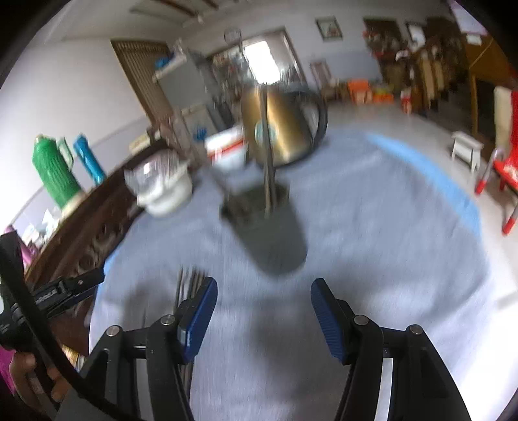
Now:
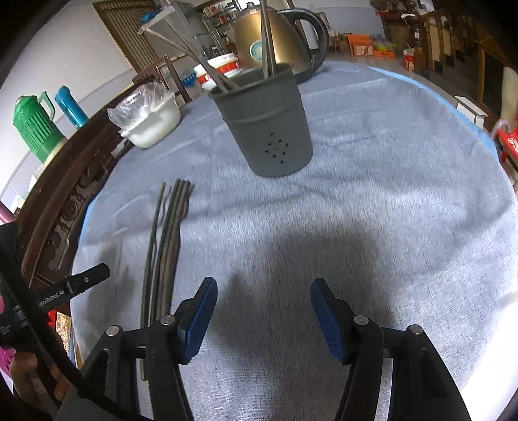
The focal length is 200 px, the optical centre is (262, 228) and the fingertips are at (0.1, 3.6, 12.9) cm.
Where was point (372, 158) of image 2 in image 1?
[357, 257]
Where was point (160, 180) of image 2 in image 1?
[177, 258]
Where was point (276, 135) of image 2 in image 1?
[275, 247]
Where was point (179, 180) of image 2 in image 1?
[195, 267]
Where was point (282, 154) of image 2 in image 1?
[281, 262]
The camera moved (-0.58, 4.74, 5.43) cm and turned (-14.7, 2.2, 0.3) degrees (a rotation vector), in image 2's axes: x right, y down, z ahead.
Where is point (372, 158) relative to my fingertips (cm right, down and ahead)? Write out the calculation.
Same point in image 1: (357, 257)
Lens distortion: too large to triangulate
Estimated depth ≈ 16.6 cm
Right of the camera ≈ 10.8 cm
Down from the camera ≈ -6.8 cm
From the fingertips = (right, down, depth) − fingertips = (10.8, -6.8, 16.6) − (0.1, 3.6, 12.9) = (10.7, -10.4, 3.7) cm
If I closed now, would that point be between the fingertips? no
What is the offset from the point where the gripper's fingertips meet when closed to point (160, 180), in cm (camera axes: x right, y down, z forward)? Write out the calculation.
Same point in image 1: (177, 258)
Lens distortion: too large to triangulate
Estimated depth ≈ 28.6 cm
Right of the camera ≈ -16.4 cm
Down from the camera ≈ -7.7 cm
From the fingertips = (right, down, depth) − fingertips = (-16.4, -7.7, 28.6) − (0.1, 3.6, 12.9) = (-16.5, -11.3, 15.7) cm
If I closed now, would that point be between the fingertips? no
